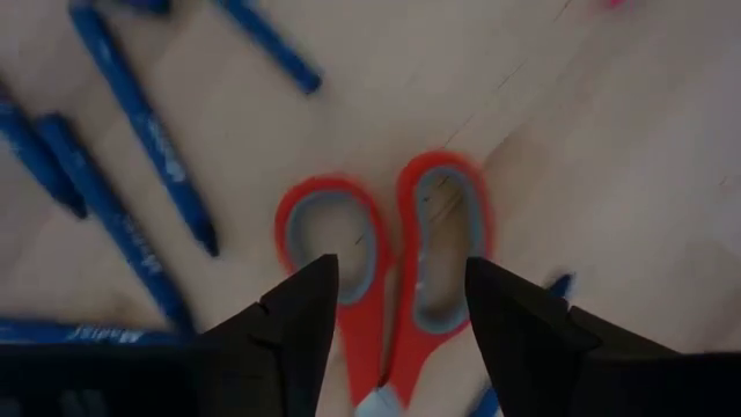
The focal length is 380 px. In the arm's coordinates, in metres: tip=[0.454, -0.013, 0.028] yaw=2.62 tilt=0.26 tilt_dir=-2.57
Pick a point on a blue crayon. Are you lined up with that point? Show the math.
Blue crayon: at (78, 166)
Spot straight below the gripper: (390, 252)
Gap right in the picture ≈ -0.105 m
Gap up in the picture ≈ 0.033 m
Picture right, in the arm's axes = (cos(yaw), sin(yaw)) = (cos(2.62), sin(2.62)) = (-0.867, 0.498)
Picture up, in the arm's axes = (-sin(yaw), cos(yaw)) = (-0.498, -0.867)
Move = gap right * picture right + gap up * picture up = -0.105 * (-0.867, 0.498) + 0.033 * (-0.498, -0.867) = (0.075, -0.081) m
Goal = tip + move = (0.454, -0.013) + (0.075, -0.081) = (0.529, -0.094) m
Distance to move = sqrt(0.075^2 + (-0.081)^2) = 0.110 m
Lined up (within 0.02 m)? 0.110 >= 0.02, so no
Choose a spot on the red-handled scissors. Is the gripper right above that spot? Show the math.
Red-handled scissors: at (382, 388)
Spot straight below the gripper: (390, 252)
Gap right in the picture ≈ -0.002 m
Gap up in the picture ≈ -0.058 m
Picture right, in the arm's axes = (cos(yaw), sin(yaw)) = (cos(2.62), sin(2.62)) = (-0.867, 0.498)
Picture up, in the arm's axes = (-sin(yaw), cos(yaw)) = (-0.498, -0.867)
Move = gap right * picture right + gap up * picture up = -0.002 * (-0.867, 0.498) + (-0.058) * (-0.498, -0.867) = (0.031, 0.049) m
Goal = tip + move = (0.454, -0.013) + (0.031, 0.049) = (0.485, 0.036) m
Distance to move = sqrt(0.031^2 + 0.049^2) = 0.058 m
Lined up (within 0.02 m)? 0.058 >= 0.02, so no
